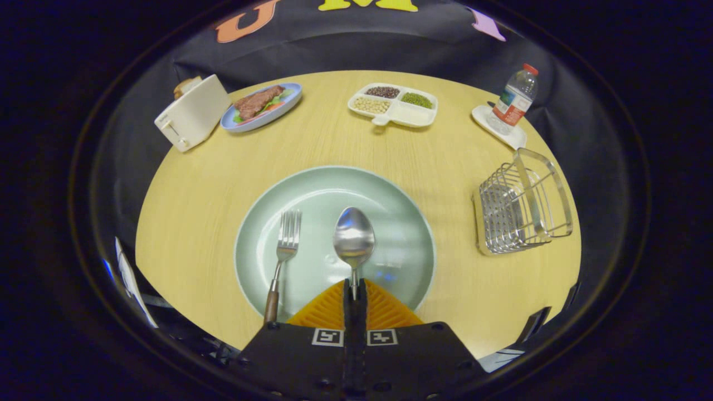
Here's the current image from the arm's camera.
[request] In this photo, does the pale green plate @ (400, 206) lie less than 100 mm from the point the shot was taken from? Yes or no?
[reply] no
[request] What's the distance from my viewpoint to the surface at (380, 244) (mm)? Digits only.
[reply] 174
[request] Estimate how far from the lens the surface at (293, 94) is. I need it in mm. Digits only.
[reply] 305
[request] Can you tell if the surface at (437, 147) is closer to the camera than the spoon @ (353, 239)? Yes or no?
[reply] no
